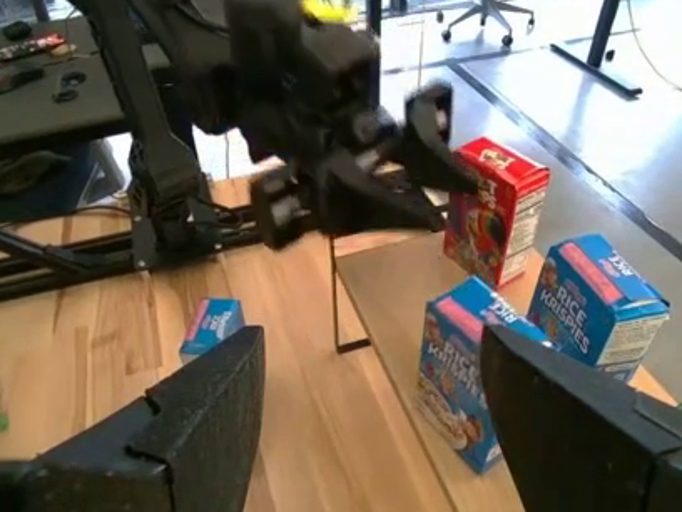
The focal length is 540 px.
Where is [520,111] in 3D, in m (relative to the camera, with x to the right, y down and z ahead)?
(0.963, -0.776, 2.920)

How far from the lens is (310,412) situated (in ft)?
1.936

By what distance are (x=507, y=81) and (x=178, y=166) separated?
2.920 meters

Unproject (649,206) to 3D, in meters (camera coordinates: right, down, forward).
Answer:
(1.280, -0.205, 2.267)

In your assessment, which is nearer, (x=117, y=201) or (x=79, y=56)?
(x=117, y=201)

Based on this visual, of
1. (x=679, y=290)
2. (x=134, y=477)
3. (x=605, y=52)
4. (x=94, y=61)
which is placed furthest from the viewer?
(x=605, y=52)

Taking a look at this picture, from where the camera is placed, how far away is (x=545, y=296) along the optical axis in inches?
15.59

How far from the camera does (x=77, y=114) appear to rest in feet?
3.264

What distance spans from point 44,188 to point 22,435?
3.185ft

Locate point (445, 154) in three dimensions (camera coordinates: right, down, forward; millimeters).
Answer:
(70, -68, 364)

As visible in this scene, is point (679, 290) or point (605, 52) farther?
point (605, 52)

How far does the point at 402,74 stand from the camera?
3.273 metres

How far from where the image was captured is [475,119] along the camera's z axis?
288.4cm

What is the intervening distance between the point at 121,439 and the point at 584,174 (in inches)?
105.03

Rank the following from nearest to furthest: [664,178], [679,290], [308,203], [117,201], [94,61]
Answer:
[308,203] < [117,201] < [94,61] < [679,290] < [664,178]

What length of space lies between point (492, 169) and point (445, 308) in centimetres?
17.1

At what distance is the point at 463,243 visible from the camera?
52.0cm

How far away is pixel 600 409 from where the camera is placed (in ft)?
0.227

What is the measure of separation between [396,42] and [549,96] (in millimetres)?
1113

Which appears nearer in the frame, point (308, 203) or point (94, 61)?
point (308, 203)

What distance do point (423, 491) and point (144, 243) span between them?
49.8 cm

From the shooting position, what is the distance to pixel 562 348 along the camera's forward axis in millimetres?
387

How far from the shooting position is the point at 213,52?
452mm
